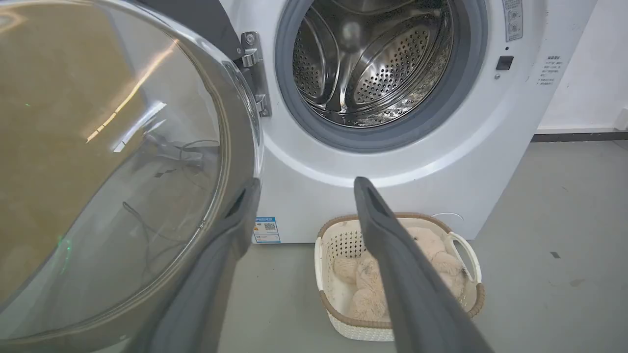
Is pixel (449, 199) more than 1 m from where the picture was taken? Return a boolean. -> False
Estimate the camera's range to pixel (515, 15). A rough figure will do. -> ~0.34 m
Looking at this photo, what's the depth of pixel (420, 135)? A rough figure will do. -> ~0.46 m
